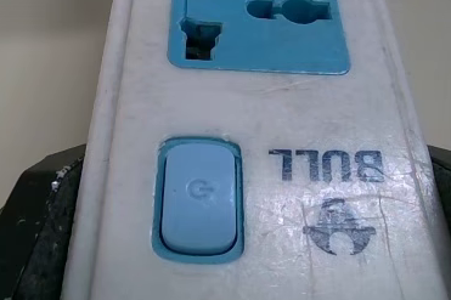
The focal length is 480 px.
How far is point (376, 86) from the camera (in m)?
0.08
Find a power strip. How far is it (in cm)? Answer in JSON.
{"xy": [261, 227], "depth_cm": 6.9}
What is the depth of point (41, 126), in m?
0.11
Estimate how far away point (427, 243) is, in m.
0.07
